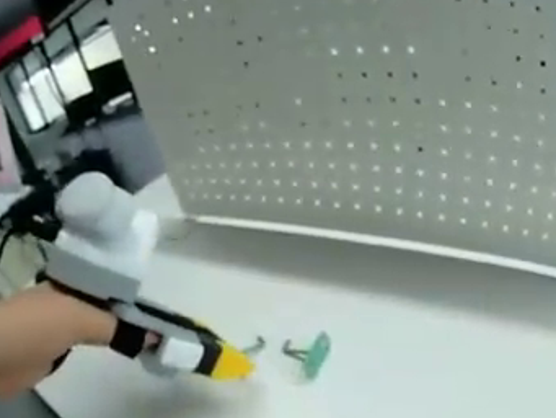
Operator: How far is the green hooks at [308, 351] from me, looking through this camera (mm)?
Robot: about 279 mm
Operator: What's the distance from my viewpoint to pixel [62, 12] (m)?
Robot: about 3.811 m
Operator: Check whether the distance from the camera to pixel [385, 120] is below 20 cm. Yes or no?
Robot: no
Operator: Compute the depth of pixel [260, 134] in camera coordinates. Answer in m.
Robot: about 0.416 m
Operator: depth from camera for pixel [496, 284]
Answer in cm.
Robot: about 32.2 cm
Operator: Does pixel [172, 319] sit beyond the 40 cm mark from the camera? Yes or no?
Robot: no
